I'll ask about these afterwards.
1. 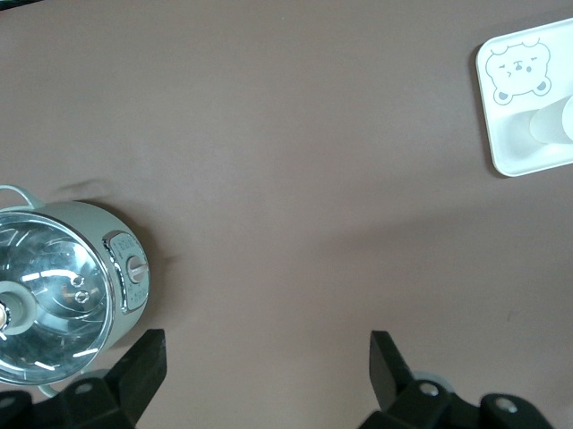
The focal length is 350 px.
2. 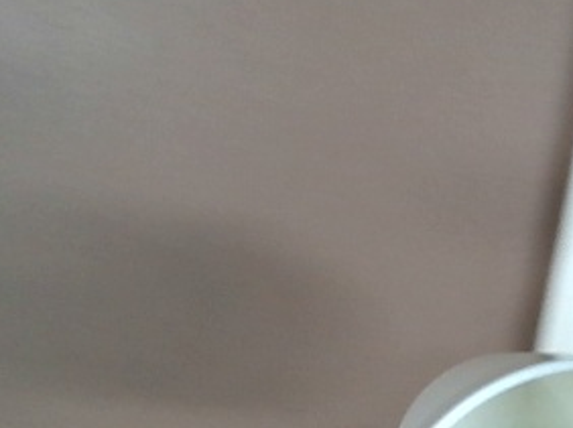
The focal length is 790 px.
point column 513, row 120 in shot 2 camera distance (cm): 30.3
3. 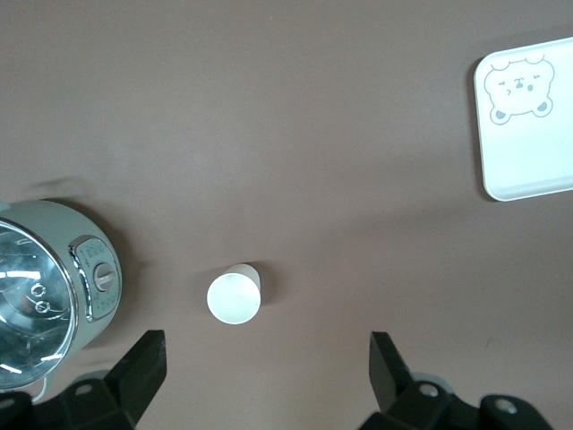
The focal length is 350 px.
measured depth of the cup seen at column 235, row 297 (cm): 46.8
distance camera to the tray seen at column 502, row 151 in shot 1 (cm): 56.4
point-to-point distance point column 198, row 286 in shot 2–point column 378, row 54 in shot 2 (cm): 11.6
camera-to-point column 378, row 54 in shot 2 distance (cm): 30.5
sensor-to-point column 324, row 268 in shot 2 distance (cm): 31.7
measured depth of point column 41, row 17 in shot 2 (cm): 31.4
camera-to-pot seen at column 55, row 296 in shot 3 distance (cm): 51.2
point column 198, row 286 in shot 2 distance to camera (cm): 32.3
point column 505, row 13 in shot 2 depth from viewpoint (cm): 29.8
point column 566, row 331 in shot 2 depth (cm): 30.7
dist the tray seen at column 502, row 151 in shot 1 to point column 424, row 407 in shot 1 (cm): 58.5
